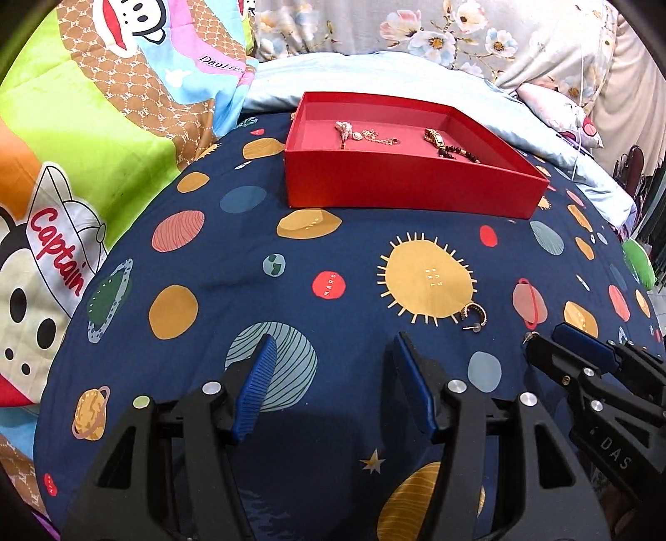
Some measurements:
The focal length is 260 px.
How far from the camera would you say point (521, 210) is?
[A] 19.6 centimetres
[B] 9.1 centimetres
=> [A] 19.6 centimetres
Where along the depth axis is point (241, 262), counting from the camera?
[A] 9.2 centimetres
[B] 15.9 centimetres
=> [B] 15.9 centimetres
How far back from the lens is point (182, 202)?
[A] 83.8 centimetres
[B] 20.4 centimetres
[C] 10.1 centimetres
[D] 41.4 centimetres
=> [B] 20.4 centimetres
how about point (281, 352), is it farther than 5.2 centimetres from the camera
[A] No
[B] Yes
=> [B] Yes
